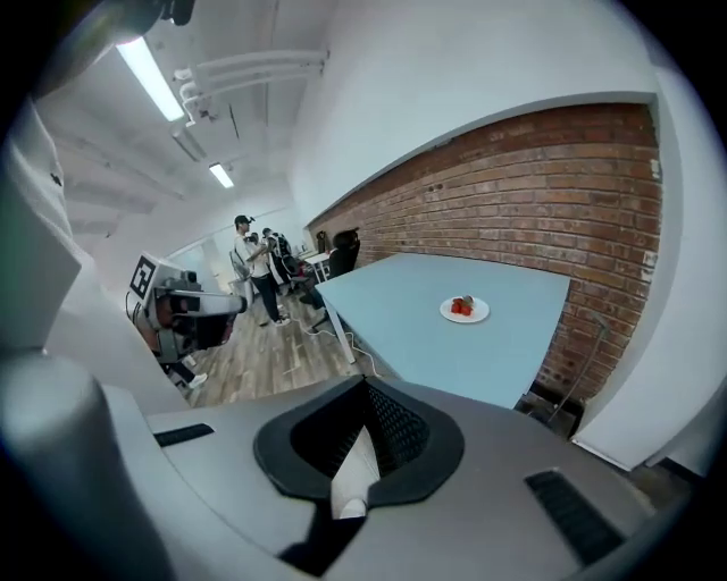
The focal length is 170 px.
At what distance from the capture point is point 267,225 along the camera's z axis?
13.231 feet

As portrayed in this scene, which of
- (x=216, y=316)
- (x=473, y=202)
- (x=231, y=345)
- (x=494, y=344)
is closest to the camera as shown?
(x=216, y=316)

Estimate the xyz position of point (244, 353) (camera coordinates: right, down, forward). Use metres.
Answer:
(-1.689, 0.887, 2.066)

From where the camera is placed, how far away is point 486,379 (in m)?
0.276

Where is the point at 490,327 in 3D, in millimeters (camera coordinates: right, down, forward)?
(343, 99, 401)

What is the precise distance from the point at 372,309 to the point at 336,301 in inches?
9.30

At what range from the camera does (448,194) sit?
873mm

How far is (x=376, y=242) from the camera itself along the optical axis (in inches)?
70.56

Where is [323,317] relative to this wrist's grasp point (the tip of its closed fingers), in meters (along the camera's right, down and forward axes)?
(-0.604, 0.339, 2.397)

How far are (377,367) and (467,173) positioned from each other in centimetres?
142.8

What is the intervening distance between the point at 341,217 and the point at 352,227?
33.5 centimetres

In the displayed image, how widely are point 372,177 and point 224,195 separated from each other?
174.47 inches

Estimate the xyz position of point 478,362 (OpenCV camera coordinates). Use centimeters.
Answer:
(25.2, 15.7, 32.0)

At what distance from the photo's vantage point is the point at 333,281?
1170mm

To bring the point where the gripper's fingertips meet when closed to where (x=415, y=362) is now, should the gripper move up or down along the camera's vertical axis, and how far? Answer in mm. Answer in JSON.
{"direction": "down", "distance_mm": 117}

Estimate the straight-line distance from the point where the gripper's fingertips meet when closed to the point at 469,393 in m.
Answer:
0.296

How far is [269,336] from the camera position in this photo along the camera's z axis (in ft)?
7.702

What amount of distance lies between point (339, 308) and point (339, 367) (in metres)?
0.966

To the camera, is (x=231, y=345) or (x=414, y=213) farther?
(x=231, y=345)

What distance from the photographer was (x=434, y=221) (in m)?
1.050

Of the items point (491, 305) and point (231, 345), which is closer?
point (491, 305)

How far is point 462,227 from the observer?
0.883 metres

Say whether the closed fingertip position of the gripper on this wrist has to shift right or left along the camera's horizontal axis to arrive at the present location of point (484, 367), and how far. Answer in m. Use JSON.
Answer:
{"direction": "right", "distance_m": 0.263}

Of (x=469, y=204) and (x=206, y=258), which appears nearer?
(x=469, y=204)

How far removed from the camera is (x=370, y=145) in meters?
1.043

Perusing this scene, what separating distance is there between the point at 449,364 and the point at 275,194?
16.825 feet

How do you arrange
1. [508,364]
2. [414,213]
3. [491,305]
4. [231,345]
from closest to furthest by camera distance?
1. [508,364]
2. [491,305]
3. [414,213]
4. [231,345]
